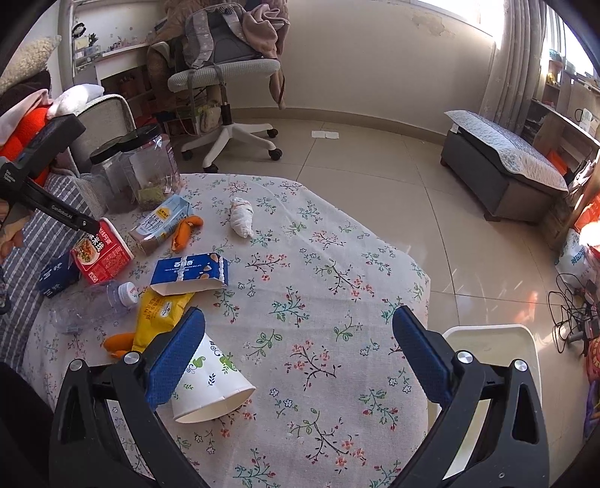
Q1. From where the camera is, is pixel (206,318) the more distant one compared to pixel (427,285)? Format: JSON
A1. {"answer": false}

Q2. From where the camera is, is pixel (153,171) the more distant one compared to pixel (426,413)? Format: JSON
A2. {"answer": true}

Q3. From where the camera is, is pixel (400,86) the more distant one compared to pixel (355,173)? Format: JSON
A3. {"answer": true}

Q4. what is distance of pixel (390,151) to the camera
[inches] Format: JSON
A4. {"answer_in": 47.4}

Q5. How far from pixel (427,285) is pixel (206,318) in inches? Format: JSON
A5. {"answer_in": 12.6}

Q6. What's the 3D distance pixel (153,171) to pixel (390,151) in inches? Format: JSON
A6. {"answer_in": 48.6}

